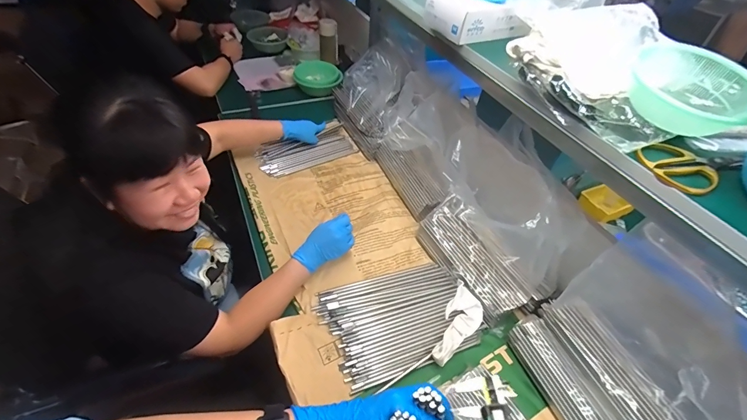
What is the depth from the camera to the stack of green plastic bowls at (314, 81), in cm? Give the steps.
Opposite edges: (293, 78), (342, 78)
True span across the line of sight ≈ 19.1 cm
Apparent span = 342 - 293 = 49 px
Focal length ≈ 360 px
Distance from the camera = focal length · true span / apparent span = 360 · 19.1 / 49 = 140.3 cm
